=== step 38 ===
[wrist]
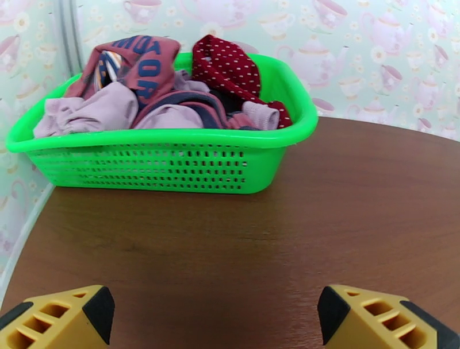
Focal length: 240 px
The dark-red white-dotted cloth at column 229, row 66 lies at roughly 0.319 metres from the camera.
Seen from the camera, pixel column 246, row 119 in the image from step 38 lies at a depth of 0.232 metres.
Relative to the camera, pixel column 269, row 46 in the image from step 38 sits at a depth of 0.354 metres.
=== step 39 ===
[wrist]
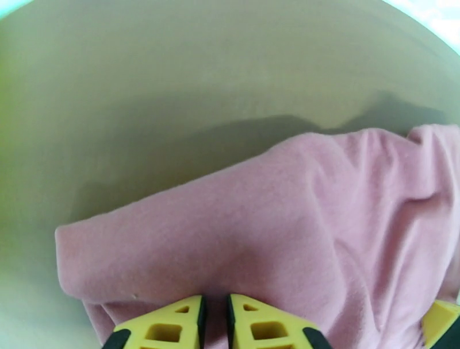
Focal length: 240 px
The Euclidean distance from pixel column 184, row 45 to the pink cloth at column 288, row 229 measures 0.090 metres.
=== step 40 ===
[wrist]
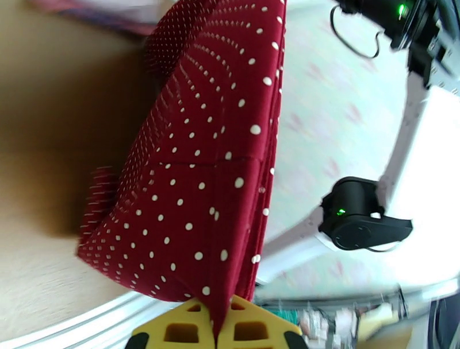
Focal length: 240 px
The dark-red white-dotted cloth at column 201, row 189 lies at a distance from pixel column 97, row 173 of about 0.271 metres.
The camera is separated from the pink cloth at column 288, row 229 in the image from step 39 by 0.081 metres.
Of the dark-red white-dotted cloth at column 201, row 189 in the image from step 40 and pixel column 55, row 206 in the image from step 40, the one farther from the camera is pixel column 55, row 206 in the image from step 40.
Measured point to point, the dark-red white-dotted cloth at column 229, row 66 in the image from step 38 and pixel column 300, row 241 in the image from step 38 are 0.251 metres apart.
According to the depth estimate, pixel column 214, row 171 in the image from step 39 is 0.096 metres from the camera.
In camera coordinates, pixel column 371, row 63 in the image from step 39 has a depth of 0.111 metres.
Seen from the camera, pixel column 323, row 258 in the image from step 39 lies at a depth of 0.082 metres.
